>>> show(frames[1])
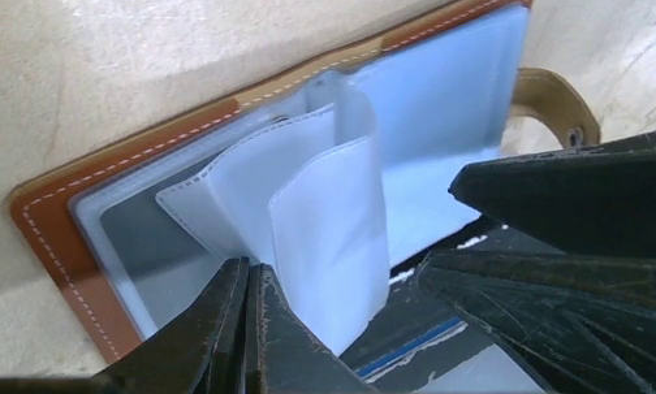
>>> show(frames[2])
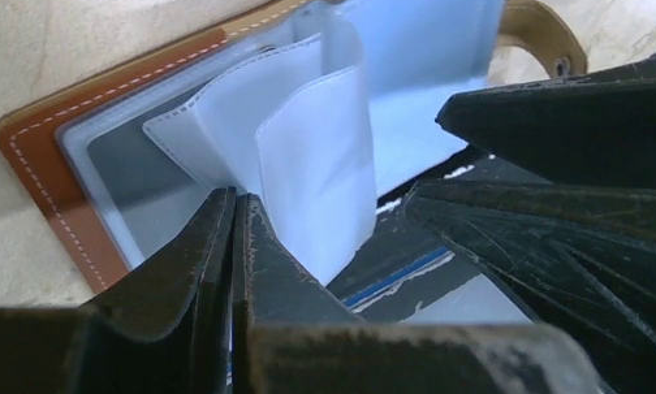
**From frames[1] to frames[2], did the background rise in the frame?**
Yes.

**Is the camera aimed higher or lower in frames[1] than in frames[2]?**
Higher.

